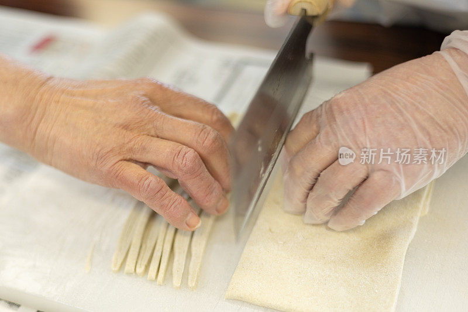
What's the camera's distance to the large kitchen knife? Answer in a sentence.
Answer: It's about 50.8 cm away.
